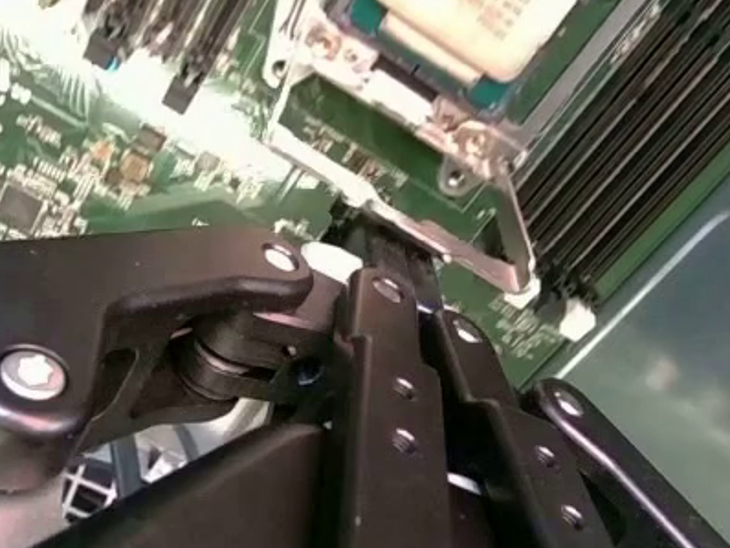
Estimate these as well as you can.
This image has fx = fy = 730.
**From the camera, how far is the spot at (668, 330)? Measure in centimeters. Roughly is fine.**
20 cm

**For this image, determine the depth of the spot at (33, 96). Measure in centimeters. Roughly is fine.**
19 cm

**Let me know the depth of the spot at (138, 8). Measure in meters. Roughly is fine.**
0.18 m

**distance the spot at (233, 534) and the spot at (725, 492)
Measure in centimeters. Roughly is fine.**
13 cm

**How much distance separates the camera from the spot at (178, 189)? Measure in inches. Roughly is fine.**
8 in

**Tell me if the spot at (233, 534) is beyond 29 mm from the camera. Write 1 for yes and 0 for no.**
1

